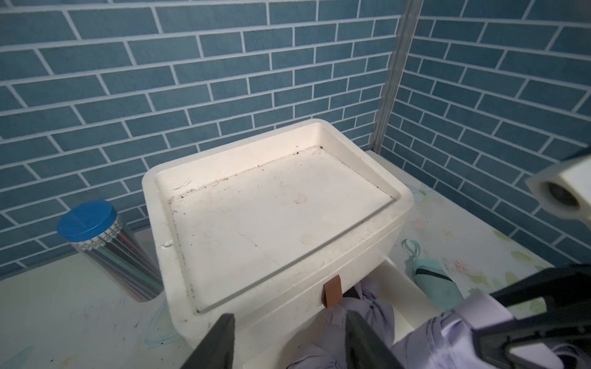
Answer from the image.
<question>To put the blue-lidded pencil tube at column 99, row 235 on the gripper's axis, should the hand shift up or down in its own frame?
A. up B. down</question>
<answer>B.</answer>
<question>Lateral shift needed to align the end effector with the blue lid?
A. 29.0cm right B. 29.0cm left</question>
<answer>B.</answer>
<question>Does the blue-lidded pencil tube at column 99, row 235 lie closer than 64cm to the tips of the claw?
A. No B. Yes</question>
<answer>B.</answer>
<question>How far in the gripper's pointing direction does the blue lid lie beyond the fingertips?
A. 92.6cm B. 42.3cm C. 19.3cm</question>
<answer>C.</answer>
